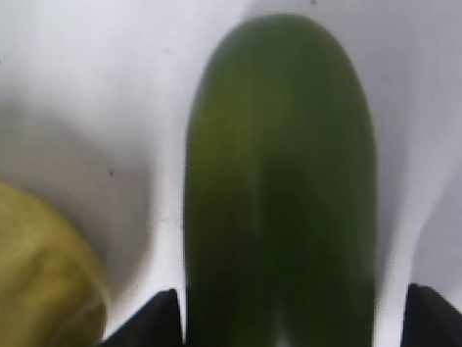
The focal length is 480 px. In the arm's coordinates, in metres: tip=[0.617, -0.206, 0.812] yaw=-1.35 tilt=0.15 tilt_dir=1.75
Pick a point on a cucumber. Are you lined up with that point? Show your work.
Cucumber: at (280, 196)
Going straight down, the gripper lands at: (292, 318)
Gap right in the image ≈ 0.000 m
Gap up in the image ≈ 0.039 m
Image right, in the arm's axes = (cos(yaw), sin(yaw)) = (cos(-1.35), sin(-1.35)) = (0.219, -0.976)
Image up, in the arm's axes = (-sin(yaw), cos(yaw)) = (0.976, 0.219)
Move = gap right × image right + gap up × image up = 0.000 × (0.219, -0.976) + 0.039 × (0.976, 0.219) = (0.038, 0.009) m
New position = tip + move = (0.617, -0.206) + (0.038, 0.009) = (0.655, -0.197) m
Length of the move = √(0.038² + 0.009²) = 0.039 m
Lined up (within 0.02 m)? 0.039 ≥ 0.02, so no
